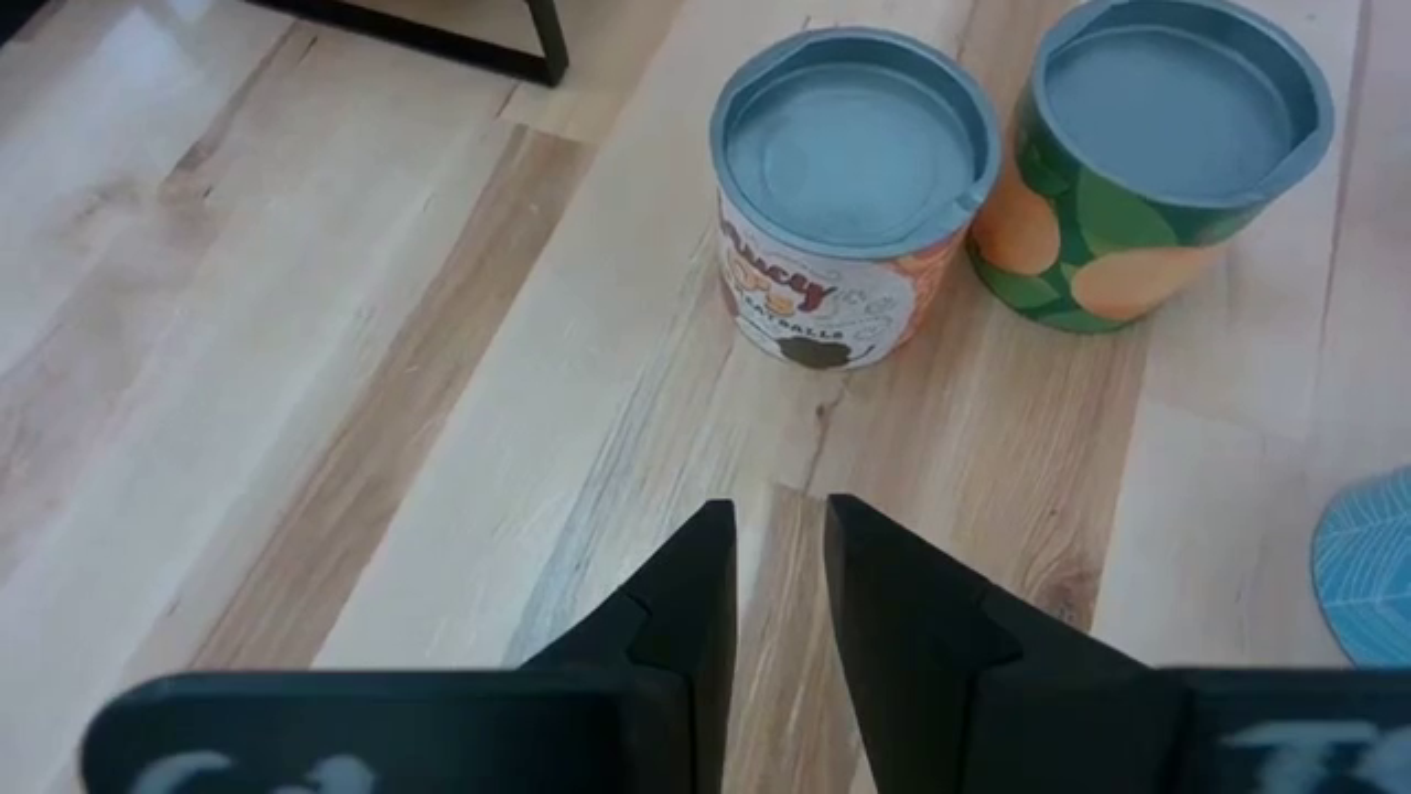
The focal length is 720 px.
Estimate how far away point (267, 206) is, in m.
0.230
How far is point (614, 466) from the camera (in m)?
0.193
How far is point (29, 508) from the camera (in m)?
0.195
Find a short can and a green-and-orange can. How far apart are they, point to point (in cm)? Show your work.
Short can: pixel (854, 133), depth ≈ 16.9 cm
Green-and-orange can: pixel (1173, 113), depth ≈ 16.7 cm
Offset across the image ≈ 7.6 cm
Depth offset = 16.9 − 16.7 = 0.2 cm
Total distance = √(offset across the image² + depth offset²) = √(7.6² + 0.2²) = 7.6 cm
